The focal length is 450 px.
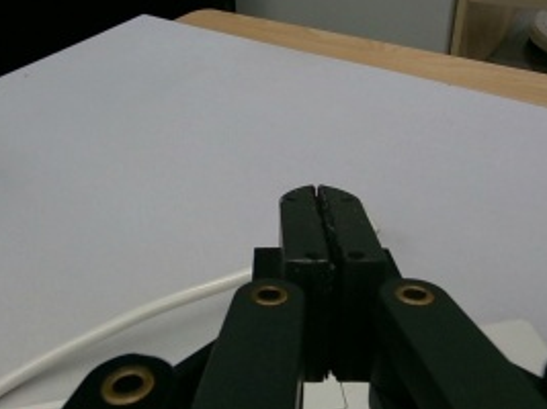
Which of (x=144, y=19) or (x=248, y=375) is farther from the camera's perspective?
(x=144, y=19)

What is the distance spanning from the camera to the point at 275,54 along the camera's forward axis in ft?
1.427

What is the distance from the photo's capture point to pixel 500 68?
40.2 centimetres

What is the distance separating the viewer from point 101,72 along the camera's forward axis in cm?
44.9

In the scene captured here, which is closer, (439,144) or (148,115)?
(439,144)

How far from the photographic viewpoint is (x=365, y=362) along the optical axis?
3.14 inches

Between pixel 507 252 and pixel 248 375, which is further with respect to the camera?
pixel 507 252

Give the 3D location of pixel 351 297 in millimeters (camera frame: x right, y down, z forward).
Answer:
(13, 16, 77)

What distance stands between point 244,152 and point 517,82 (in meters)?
0.247

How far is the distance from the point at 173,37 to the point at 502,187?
388mm

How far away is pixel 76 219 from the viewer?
0.282 m

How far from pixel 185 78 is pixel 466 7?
3.777 ft

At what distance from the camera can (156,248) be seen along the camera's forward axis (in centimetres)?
25.5

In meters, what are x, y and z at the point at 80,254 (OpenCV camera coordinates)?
(-0.111, 0.029, 0.257)

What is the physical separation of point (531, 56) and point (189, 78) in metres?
1.599

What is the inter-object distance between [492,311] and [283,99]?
0.233 m

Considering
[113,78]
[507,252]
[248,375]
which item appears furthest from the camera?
[113,78]

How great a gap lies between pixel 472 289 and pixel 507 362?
0.561 feet

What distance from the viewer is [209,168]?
1.007ft

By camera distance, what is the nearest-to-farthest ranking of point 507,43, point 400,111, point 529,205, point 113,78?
1. point 529,205
2. point 400,111
3. point 113,78
4. point 507,43

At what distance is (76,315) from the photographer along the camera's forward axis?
226 millimetres

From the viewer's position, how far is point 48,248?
0.867 ft

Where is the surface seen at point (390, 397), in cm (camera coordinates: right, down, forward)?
(1.8, 3.0, 7.0)
